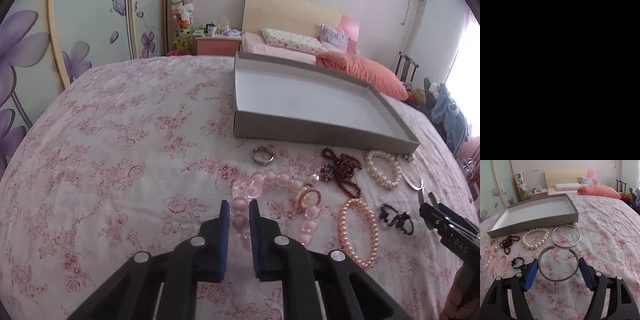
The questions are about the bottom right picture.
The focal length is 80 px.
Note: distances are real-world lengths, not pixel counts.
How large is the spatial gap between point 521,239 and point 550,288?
143 mm

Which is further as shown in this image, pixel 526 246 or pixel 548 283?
pixel 526 246

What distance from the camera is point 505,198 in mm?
1135

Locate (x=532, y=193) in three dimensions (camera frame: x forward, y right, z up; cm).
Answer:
(158.0, -68.3, 116.8)

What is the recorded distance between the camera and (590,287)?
62 millimetres

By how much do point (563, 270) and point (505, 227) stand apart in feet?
0.642

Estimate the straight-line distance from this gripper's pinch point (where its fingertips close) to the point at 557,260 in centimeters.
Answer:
1.2

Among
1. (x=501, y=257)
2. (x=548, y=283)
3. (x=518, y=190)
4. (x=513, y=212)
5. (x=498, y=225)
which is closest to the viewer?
(x=548, y=283)

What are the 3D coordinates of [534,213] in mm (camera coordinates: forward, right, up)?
(267, -97, 101)

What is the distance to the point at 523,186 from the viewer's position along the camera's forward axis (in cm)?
144.8

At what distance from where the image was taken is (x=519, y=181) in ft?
4.248

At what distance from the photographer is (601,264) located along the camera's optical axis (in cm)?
12.3

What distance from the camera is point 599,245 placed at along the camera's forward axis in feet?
0.496

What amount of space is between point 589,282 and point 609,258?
9.1 centimetres

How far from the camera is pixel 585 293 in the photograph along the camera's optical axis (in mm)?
95

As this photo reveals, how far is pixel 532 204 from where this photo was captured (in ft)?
1.068

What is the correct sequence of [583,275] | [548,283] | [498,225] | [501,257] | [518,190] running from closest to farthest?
[583,275]
[548,283]
[501,257]
[498,225]
[518,190]

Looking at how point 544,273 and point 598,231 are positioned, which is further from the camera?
point 598,231

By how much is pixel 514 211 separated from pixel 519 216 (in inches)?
3.54

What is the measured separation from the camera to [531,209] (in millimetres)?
294

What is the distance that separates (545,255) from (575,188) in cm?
179.0

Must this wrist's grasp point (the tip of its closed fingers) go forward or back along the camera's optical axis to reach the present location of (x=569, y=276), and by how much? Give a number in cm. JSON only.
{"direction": "back", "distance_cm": 2.0}

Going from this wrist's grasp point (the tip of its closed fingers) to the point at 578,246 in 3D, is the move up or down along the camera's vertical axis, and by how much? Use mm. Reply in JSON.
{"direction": "up", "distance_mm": 23}

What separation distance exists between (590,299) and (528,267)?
0.354 ft

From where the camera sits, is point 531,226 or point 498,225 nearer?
point 531,226

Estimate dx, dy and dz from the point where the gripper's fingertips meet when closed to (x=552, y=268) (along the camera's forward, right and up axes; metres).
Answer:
(0.001, -0.012, -0.015)

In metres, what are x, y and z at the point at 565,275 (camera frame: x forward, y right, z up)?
(0.120, 0.009, -0.060)
